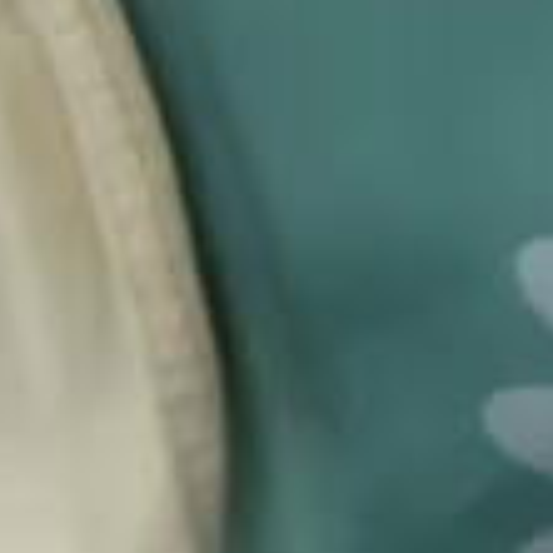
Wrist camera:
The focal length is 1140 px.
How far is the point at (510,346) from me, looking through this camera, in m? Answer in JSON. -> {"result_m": 0.136}
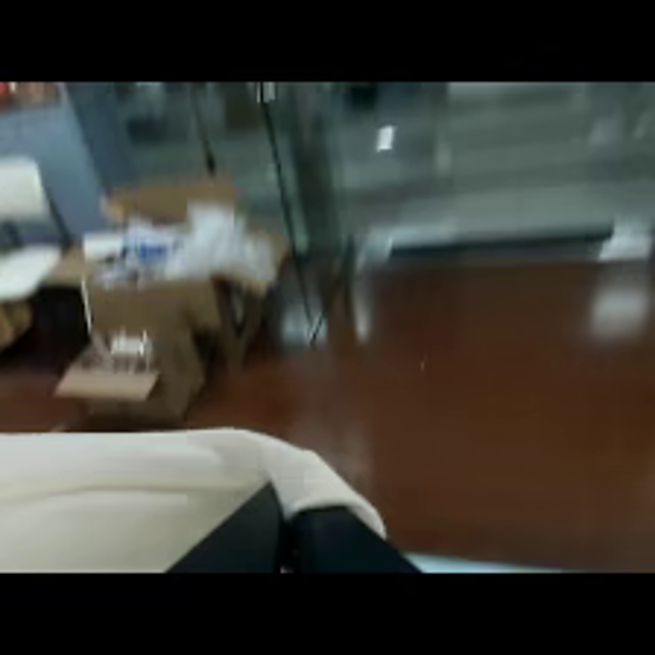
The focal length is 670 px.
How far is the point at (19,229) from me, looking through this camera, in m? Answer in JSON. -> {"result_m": 2.269}
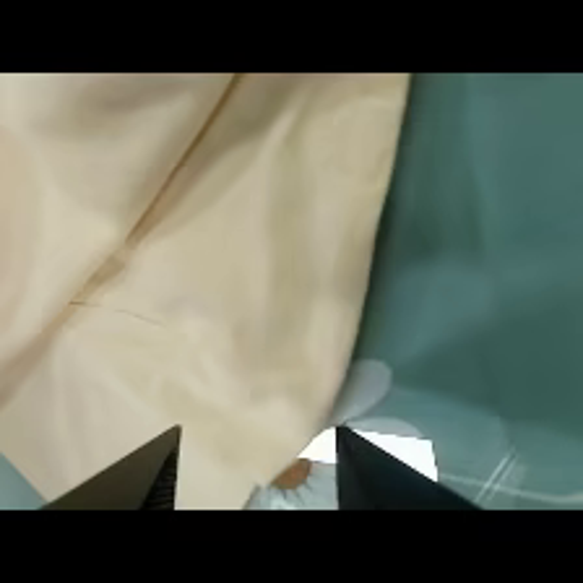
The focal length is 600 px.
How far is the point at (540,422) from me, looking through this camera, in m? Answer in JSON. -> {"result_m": 0.135}
